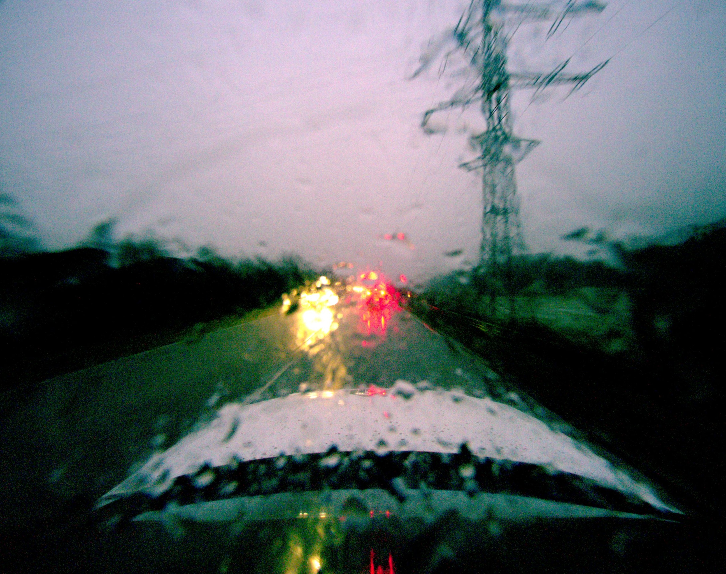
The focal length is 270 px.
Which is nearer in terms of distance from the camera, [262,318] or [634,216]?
[634,216]

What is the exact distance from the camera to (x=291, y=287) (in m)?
36.7

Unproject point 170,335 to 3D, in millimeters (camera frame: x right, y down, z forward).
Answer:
(-6462, 1630, 8869)

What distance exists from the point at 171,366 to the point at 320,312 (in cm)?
1733

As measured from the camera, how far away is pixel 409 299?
22.4 meters

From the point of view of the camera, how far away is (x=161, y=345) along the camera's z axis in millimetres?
7468

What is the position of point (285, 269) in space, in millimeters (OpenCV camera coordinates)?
(-11845, -2285, 39005)

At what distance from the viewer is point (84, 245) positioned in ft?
41.8

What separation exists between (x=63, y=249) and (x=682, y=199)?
1705 centimetres

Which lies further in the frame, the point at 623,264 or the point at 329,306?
the point at 329,306

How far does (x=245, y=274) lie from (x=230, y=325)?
18608 millimetres

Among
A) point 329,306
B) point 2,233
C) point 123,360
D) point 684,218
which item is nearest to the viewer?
point 684,218

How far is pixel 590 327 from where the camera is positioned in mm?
5151

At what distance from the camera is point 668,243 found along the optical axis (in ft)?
14.9

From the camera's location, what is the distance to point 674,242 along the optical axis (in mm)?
4924

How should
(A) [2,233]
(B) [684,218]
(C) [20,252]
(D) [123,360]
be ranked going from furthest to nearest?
(A) [2,233] → (C) [20,252] → (D) [123,360] → (B) [684,218]

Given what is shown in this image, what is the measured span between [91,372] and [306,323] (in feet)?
23.4

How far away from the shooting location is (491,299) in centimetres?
889

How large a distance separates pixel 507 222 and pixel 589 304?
2289 cm

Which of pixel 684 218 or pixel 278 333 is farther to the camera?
pixel 278 333

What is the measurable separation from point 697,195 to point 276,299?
29446 mm

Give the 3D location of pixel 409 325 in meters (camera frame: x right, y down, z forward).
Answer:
(3.35, 3.20, 22.18)

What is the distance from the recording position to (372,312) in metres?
21.7
